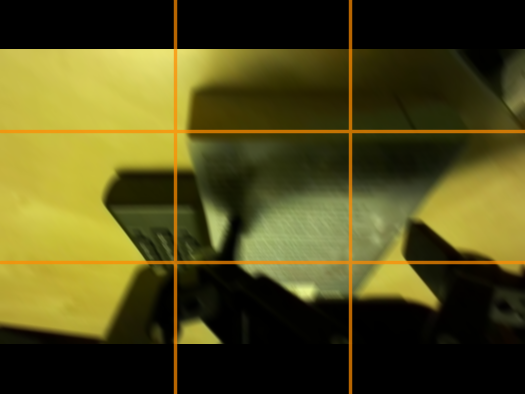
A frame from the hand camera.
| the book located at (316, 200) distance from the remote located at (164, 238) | 0.093 m |
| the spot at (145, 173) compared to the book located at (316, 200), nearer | the book located at (316, 200) |
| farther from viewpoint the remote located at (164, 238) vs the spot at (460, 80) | the remote located at (164, 238) |
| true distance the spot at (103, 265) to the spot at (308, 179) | 0.219 m |
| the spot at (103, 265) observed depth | 0.262 m |
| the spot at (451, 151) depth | 0.115 m |
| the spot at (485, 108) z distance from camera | 0.135 m |
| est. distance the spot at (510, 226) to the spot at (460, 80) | 0.149 m |
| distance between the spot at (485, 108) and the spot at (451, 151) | 0.041 m |
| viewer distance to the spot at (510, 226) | 0.216 m |
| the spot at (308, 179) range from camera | 0.128 m |
